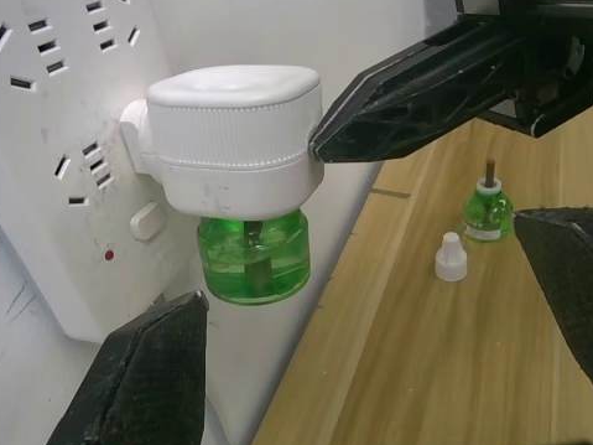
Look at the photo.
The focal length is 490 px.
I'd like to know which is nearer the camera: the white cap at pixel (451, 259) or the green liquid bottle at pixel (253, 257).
The green liquid bottle, by the look of it.
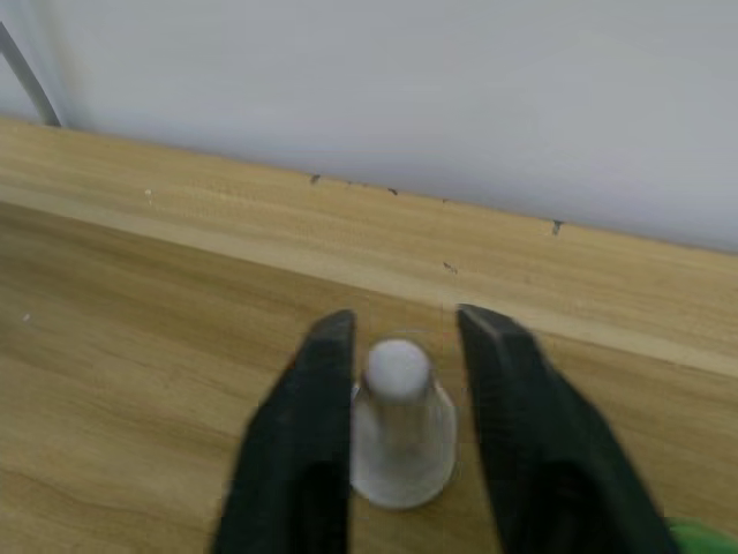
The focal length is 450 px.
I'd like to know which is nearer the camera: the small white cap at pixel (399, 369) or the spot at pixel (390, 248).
The small white cap at pixel (399, 369), by the look of it.
